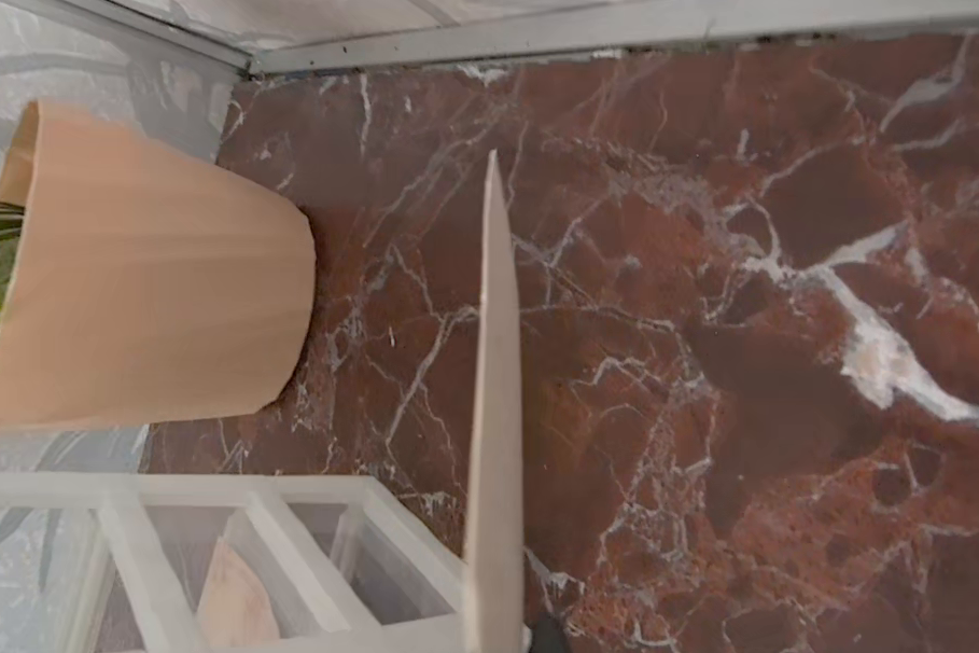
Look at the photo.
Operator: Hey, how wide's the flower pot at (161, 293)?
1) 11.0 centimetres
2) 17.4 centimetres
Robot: 2) 17.4 centimetres
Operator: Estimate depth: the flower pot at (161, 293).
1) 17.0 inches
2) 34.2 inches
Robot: 1) 17.0 inches
